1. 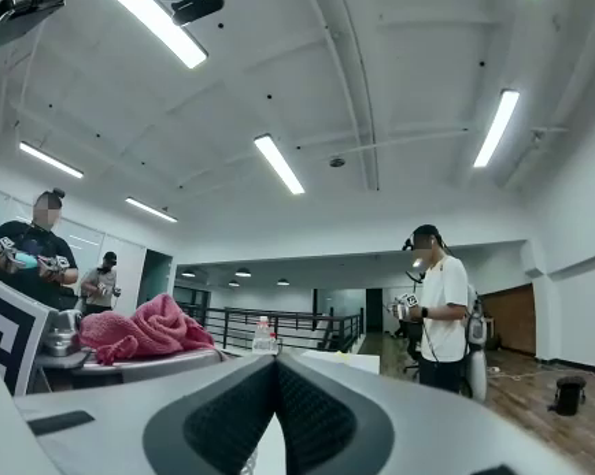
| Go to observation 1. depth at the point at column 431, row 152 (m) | 2.8 |
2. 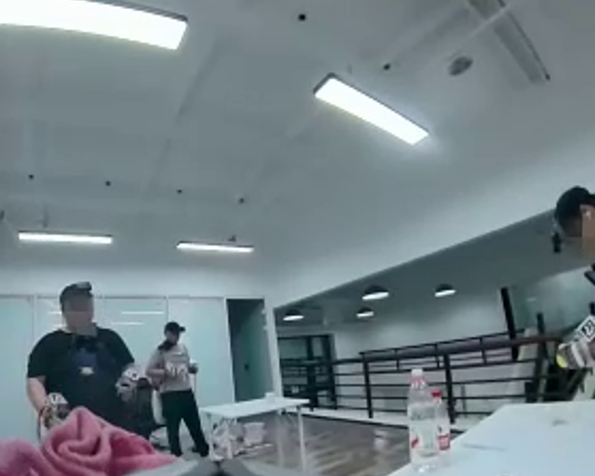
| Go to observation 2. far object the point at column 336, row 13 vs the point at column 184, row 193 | point at column 184, row 193 |
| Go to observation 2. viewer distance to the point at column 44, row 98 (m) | 2.4 |
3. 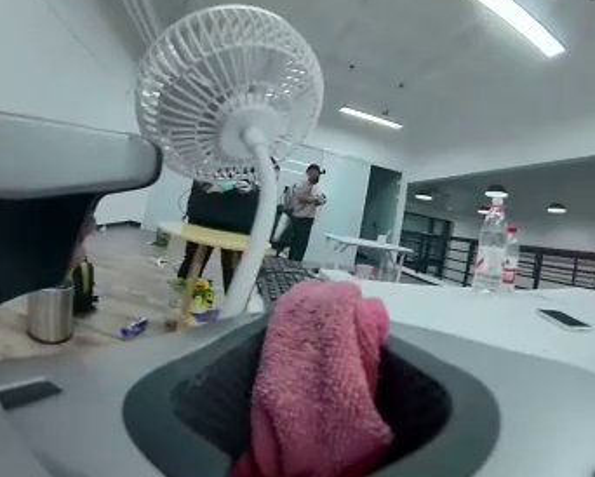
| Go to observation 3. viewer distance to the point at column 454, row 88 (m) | 3.5 |
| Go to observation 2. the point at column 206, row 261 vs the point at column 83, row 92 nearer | point at column 83, row 92 |
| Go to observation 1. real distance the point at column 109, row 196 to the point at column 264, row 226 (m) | 3.6 |
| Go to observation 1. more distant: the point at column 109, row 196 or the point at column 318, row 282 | point at column 318, row 282 |
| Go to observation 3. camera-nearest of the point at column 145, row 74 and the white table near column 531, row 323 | point at column 145, row 74 |
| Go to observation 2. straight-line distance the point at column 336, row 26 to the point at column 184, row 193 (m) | 3.0 |
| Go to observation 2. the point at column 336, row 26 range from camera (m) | 2.5 |
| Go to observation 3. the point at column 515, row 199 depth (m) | 5.3 |
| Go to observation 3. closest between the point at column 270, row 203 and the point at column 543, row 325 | point at column 270, row 203 |
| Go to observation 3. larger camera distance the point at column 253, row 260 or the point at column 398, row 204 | point at column 398, row 204 |
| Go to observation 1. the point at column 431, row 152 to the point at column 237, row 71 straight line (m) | 2.9 |
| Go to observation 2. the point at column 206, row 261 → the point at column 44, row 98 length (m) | 3.6 |
